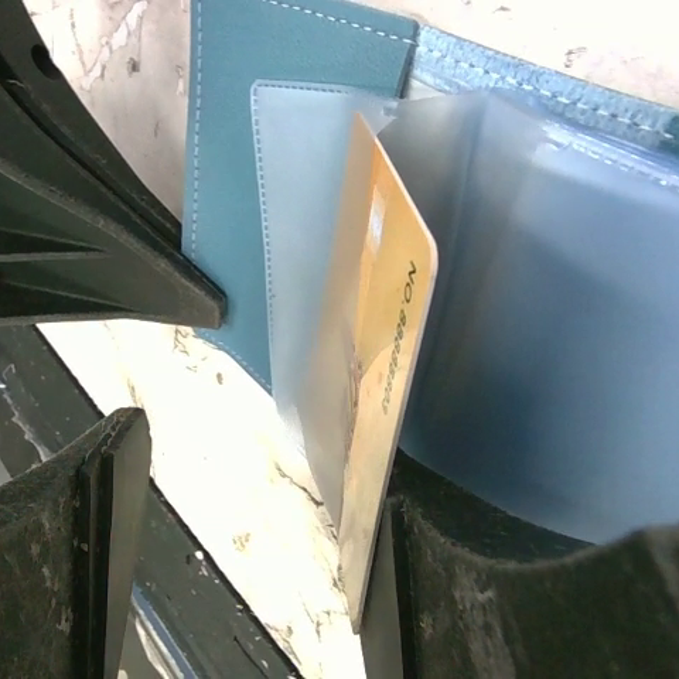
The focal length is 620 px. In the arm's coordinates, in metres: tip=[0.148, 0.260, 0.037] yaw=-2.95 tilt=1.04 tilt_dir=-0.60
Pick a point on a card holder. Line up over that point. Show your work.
Card holder: pixel (634, 399)
Where the gripper would land: (303, 403)
Gap right in the picture ≈ 0.076 m
Gap up in the picture ≈ 0.017 m
Picture right, in the arm's axes = (cos(yaw), sin(yaw)) = (cos(-2.95), sin(-2.95)) = (-0.982, -0.190)
Picture up, in the arm's axes = (-sin(yaw), cos(yaw)) = (0.190, -0.982)
Move = gap right · picture right + gap up · picture up = 0.076 · (-0.982, -0.190) + 0.017 · (0.190, -0.982) = (-0.071, -0.031) m
New position = tip + move = (0.148, 0.260) + (-0.071, -0.031) = (0.077, 0.229) m
Length of the move = √((-0.071)² + (-0.031)²) = 0.077 m
Lined up before moving (within 0.02 m)? 0.077 ≥ 0.02, so no
